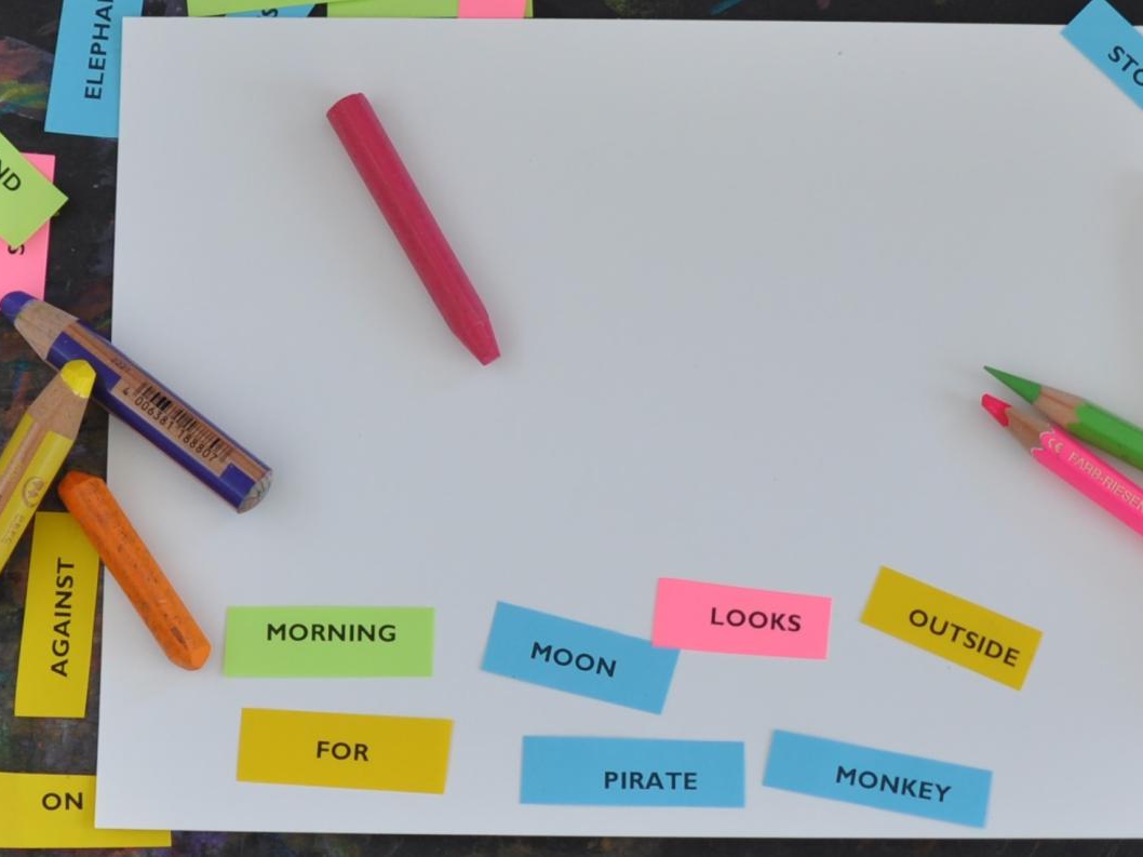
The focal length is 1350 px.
Operator: Need depth of the yellow paper word card near (344, 750) from the camera.
Robot: 0.373 m
Operator: depth of the red crayon near (414, 224)
Robot: 0.371 m
Operator: So how far away from us is the yellow pencil near (4, 507) in this picture?
Robot: 0.364 m
Operator: Looking at this photo, what's the depth of point (412, 165)?
Robot: 0.383 m
